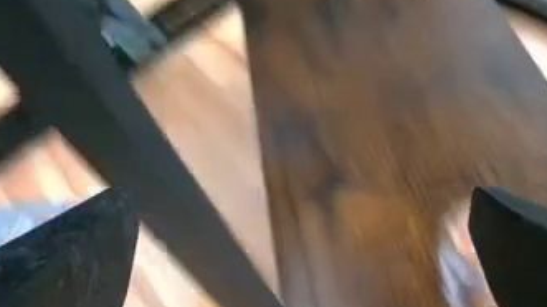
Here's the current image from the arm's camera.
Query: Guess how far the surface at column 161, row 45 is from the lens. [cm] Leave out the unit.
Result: 64.7
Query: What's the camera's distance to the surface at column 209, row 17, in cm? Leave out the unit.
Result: 67.3
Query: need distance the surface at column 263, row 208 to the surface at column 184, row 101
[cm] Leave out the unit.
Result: 17.8
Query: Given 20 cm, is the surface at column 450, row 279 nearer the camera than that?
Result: Nope
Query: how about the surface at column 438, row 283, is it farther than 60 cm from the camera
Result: Nope
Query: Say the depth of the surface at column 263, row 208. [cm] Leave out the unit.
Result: 48.9
